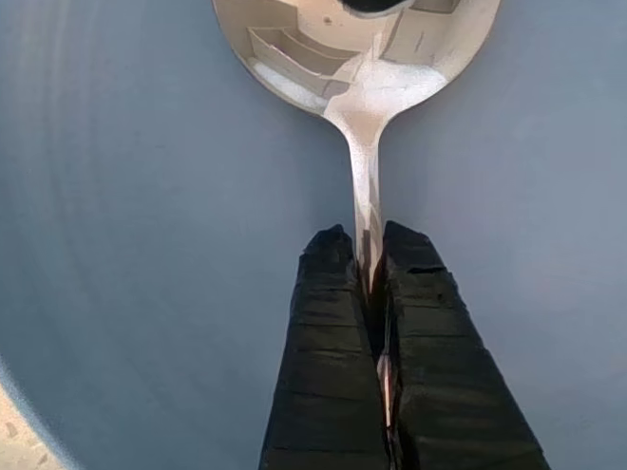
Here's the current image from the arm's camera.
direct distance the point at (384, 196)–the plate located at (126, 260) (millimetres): 54
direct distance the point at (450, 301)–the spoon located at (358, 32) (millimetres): 52
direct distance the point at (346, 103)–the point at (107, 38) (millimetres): 47
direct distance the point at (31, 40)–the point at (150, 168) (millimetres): 31
